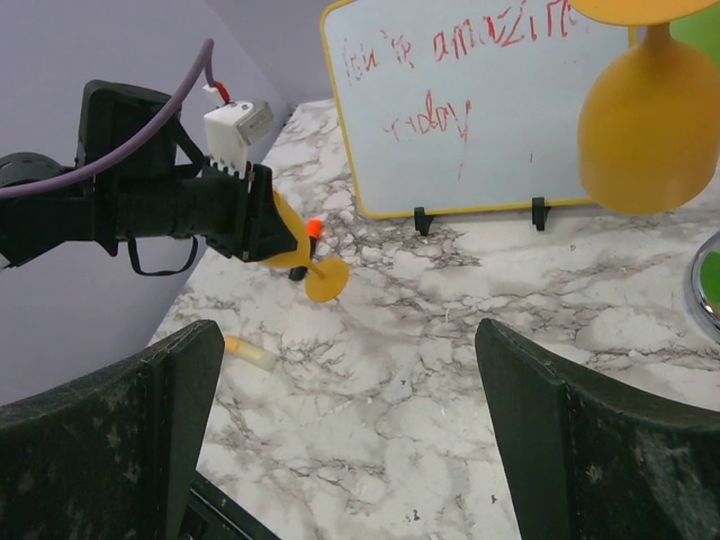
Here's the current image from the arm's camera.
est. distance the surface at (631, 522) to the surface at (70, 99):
86.4 centimetres
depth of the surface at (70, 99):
69.2 centimetres
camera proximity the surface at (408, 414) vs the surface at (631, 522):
the surface at (631, 522)
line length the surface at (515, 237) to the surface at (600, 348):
16.5 centimetres
